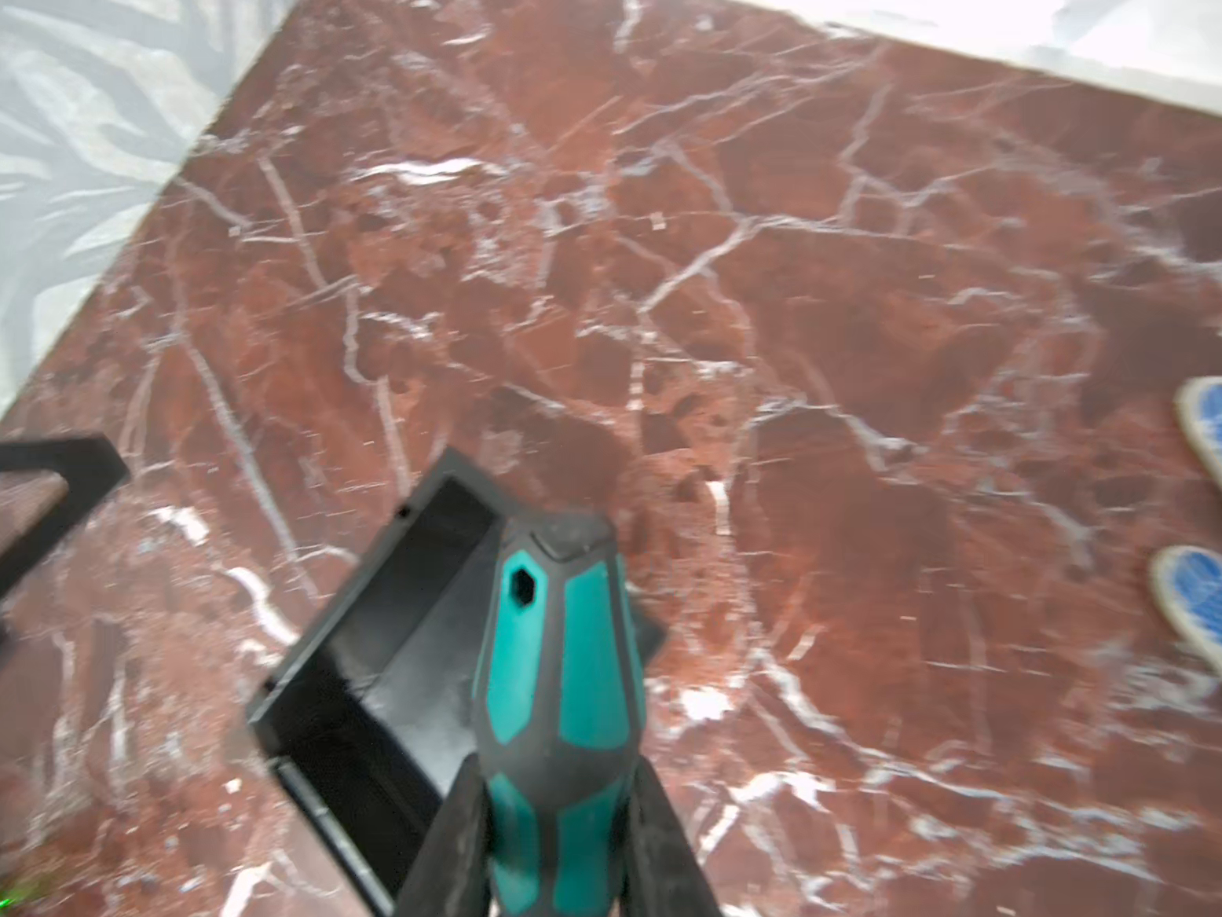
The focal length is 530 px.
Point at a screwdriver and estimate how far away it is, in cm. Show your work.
Pixel: (561, 705)
Edge pixels: (473, 727), (643, 727)
Size in the image = 643 - 473 = 170 px
Physical size ≈ 2.4 cm
Distance = focal length × physical size / size in the image = 530 × 2.4 / 170 = 7.5 cm
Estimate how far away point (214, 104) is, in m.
0.508
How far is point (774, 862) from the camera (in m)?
0.233
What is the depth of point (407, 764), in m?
0.278
